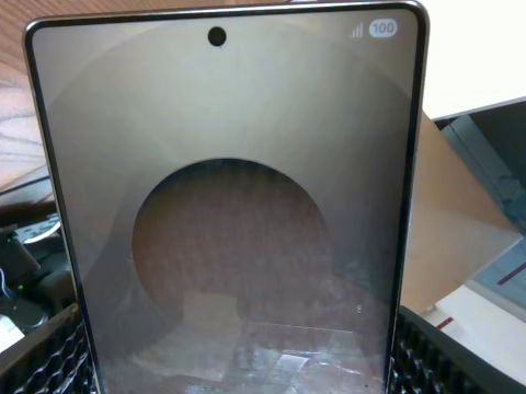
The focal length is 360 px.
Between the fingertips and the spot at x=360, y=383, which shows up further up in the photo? the fingertips
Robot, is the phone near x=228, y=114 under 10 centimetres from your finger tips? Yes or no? yes
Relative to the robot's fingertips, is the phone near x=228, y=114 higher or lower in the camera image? higher
